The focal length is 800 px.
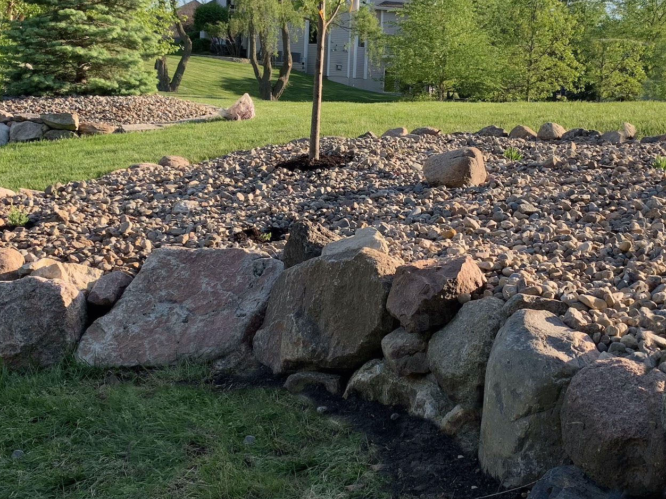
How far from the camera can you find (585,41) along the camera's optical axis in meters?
27.4

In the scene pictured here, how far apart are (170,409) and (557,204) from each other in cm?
243

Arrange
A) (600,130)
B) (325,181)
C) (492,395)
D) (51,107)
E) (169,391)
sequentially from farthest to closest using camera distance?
(51,107), (600,130), (325,181), (169,391), (492,395)

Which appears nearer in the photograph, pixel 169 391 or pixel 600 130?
pixel 169 391

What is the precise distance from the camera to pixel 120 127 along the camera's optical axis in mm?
10543

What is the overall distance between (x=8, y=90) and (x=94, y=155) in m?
4.99

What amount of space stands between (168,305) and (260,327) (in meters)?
0.51

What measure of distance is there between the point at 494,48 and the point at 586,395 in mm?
25175

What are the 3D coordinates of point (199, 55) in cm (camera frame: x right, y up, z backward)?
(-632, 934, -3861)

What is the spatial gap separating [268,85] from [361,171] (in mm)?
20700

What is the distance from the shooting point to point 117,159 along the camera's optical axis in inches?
325

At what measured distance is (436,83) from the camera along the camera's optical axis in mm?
25379

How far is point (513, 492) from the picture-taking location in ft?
8.49

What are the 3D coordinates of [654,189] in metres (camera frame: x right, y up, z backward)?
(1.86, 0.35, -4.51)

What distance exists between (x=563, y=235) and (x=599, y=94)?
25009 mm

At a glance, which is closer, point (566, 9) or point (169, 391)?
point (169, 391)

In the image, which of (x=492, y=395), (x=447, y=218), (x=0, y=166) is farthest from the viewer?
(x=0, y=166)

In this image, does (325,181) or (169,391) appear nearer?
(169,391)

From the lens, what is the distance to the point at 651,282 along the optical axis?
3.23 m

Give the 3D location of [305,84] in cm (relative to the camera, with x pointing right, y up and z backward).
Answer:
(-111, 677, -3267)

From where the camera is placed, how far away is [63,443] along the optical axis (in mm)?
3278

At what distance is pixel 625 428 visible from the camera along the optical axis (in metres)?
2.32

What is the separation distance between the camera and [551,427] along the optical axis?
8.48ft
